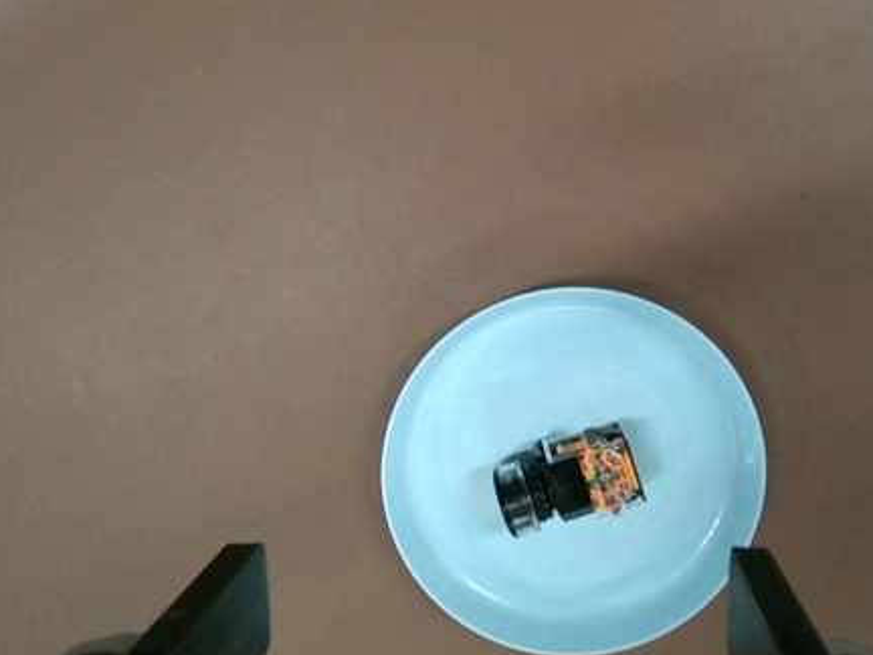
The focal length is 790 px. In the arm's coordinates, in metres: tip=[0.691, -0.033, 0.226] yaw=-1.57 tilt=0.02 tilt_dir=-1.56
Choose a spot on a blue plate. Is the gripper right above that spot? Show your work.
Blue plate: pixel (479, 407)
Spot straight below the gripper: (520, 380)
Error right in the image ≈ -0.020 m
Error up in the image ≈ -0.013 m
Image right, in the arm's axes = (cos(yaw), sin(yaw)) = (cos(-1.57), sin(-1.57)) = (0.001, -1.000)
Image up, in the arm's axes = (-sin(yaw), cos(yaw)) = (1.000, 0.001)
Move = error right · image right + error up · image up = -0.020 · (0.001, -1.000) + (-0.013) · (1.000, 0.001) = (-0.013, 0.020) m
Goal = tip + move = (0.691, -0.033) + (-0.013, 0.020) = (0.678, -0.013) m
Length of the move = √((-0.013)² + 0.020²) = 0.024 m
Lined up (within 0.02 m)? 0.024 ≥ 0.02, so no
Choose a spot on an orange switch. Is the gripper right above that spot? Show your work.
Orange switch: pixel (572, 480)
Spot straight below the gripper: (520, 380)
Error right in the image ≈ 0.024 m
Error up in the image ≈ -0.043 m
Image right, in the arm's axes = (cos(yaw), sin(yaw)) = (cos(-1.57), sin(-1.57)) = (0.001, -1.000)
Image up, in the arm's axes = (-sin(yaw), cos(yaw)) = (1.000, 0.001)
Move = error right · image right + error up · image up = 0.024 · (0.001, -1.000) + (-0.043) · (1.000, 0.001) = (-0.043, -0.024) m
Goal = tip + move = (0.691, -0.033) + (-0.043, -0.024) = (0.648, -0.057) m
Length of the move = √((-0.043)² + (-0.024)²) = 0.049 m
Lined up (within 0.02 m)? 0.049 ≥ 0.02, so no
